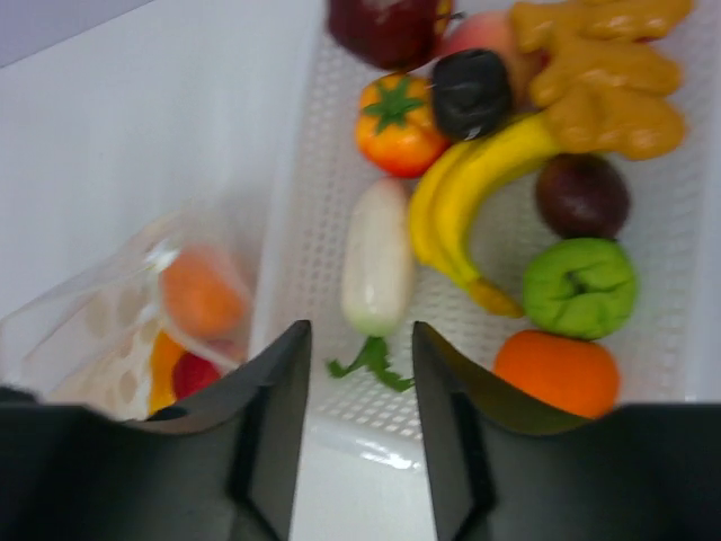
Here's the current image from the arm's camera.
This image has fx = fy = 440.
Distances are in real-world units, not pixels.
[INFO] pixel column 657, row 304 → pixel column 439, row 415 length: 230 millimeters
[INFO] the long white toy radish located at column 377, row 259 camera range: 331 millimeters
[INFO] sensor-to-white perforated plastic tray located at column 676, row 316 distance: 246 millimeters
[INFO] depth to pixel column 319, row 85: 328 millimeters
